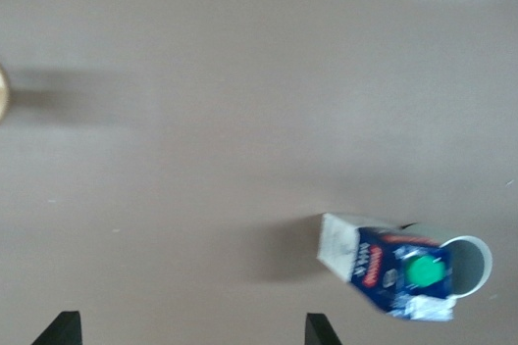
Set the gripper width for the round green cap near (424, 271): how wide is it? Tell me briefly. It's about 3.9 centimeters across.
Looking at this photo, is the cup near (472, 259) or the round green cap near (424, 271) farther from where the picture was taken? Tell me briefly. The cup sits farther back.
